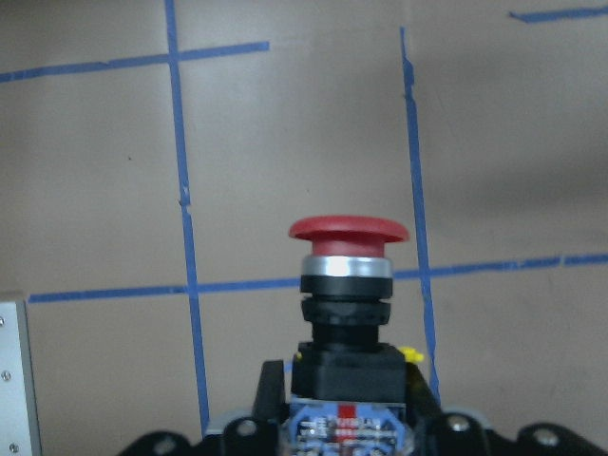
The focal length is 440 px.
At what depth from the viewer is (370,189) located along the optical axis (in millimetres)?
449

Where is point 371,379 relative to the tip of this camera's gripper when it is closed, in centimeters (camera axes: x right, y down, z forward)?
(0.8, -1.2, -2.8)

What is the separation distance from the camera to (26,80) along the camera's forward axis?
479 millimetres

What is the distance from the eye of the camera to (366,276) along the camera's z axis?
0.139m

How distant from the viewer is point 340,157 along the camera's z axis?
45.1 cm

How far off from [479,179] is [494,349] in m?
0.170

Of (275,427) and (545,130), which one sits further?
(545,130)

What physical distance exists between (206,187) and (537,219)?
1.099 feet

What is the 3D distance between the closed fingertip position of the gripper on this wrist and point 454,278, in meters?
0.315

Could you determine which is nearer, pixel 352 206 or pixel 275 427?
pixel 275 427

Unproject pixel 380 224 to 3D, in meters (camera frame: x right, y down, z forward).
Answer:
(0.024, -0.001, 0.141)

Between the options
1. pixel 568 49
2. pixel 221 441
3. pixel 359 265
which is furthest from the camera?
pixel 568 49

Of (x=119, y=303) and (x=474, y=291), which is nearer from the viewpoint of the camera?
(x=474, y=291)

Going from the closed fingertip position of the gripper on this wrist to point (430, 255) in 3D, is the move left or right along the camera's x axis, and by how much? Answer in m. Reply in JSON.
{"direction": "right", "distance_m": 0.114}

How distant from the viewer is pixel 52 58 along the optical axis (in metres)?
0.476

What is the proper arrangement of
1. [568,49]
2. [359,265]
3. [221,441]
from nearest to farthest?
[221,441]
[359,265]
[568,49]

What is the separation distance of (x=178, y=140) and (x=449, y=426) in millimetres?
419

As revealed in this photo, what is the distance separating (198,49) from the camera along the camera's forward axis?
18.19 inches

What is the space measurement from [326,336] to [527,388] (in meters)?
0.389

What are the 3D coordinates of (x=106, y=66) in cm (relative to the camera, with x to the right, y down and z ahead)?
(-21.3, -17.2, 47.1)

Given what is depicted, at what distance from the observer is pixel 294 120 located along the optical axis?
454mm

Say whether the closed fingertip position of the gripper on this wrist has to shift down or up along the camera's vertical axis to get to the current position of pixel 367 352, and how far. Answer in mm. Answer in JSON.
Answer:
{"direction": "up", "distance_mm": 19}

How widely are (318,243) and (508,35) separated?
399 mm

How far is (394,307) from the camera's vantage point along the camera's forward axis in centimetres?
44.9

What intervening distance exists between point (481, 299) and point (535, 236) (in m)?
0.082

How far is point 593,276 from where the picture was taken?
0.431 meters

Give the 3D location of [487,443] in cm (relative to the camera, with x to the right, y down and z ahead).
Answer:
(4.4, 5.2, 10.6)
